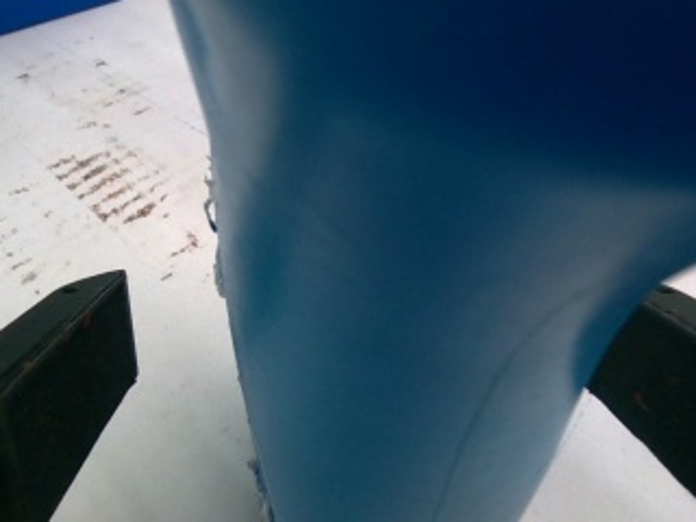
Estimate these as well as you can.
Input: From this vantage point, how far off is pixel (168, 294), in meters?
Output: I'd say 0.183 meters.
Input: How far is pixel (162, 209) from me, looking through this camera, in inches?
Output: Somewhere near 8.5 inches.
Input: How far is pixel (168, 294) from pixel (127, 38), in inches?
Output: About 10.4 inches, straight-line.
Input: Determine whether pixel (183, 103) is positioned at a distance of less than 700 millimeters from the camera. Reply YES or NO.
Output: YES
